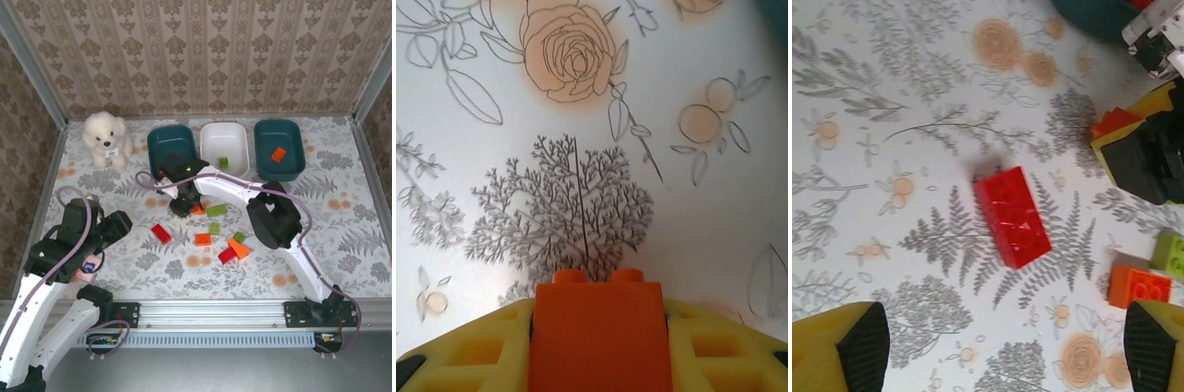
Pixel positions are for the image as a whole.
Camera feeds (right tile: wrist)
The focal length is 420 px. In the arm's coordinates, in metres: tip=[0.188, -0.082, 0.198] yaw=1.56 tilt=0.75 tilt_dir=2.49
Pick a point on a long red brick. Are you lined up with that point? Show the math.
Long red brick: at (1014, 217)
Spot straight below the gripper: (858, 257)
Gap right in the image ≈ 0.098 m
Gap up in the image ≈ 0.023 m
Image right, in the arm's axes = (cos(yaw), sin(yaw)) = (cos(1.56), sin(1.56)) = (0.011, 1.000)
Image up, in the arm's axes = (-sin(yaw), cos(yaw)) = (-1.000, 0.011)
Move = gap right · image right + gap up · image up = 0.098 · (0.011, 1.000) + 0.023 · (-1.000, 0.011) = (-0.022, 0.098) m
Goal = tip + move = (0.188, -0.082) + (-0.022, 0.098) = (0.166, 0.016) m
Distance to move = √((-0.022)² + 0.098²) = 0.100 m
Lined up (within 0.02 m)? 0.100 ≥ 0.02, so no
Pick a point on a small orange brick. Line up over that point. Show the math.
Small orange brick: at (1139, 287)
Spot straight below the gripper: (858, 257)
Gap right in the image ≈ 0.211 m
Gap up in the image ≈ -0.032 m
Image right, in the arm's axes = (cos(yaw), sin(yaw)) = (cos(1.56), sin(1.56)) = (0.011, 1.000)
Image up, in the arm's axes = (-sin(yaw), cos(yaw)) = (-1.000, 0.011)
Move = gap right · image right + gap up · image up = 0.211 · (0.011, 1.000) + (-0.032) · (-1.000, 0.011) = (0.034, 0.211) m
Goal = tip + move = (0.188, -0.082) + (0.034, 0.211) = (0.222, 0.129) m
Distance to move = √(0.034² + 0.211²) = 0.214 m
Already lined up (within 0.02 m)? 0.214 ≥ 0.02, so no
